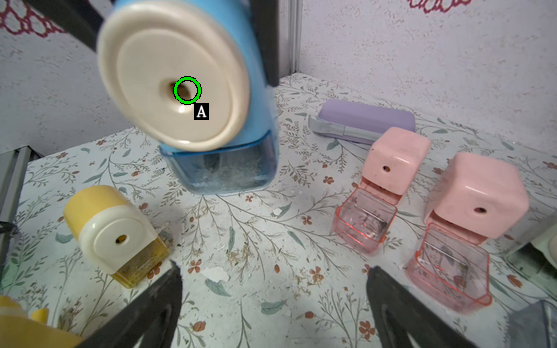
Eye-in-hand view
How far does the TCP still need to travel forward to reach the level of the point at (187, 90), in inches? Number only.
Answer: 0.6
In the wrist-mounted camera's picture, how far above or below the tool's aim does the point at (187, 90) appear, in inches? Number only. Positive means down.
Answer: -3.2
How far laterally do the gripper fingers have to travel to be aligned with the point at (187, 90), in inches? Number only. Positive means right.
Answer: -1.3
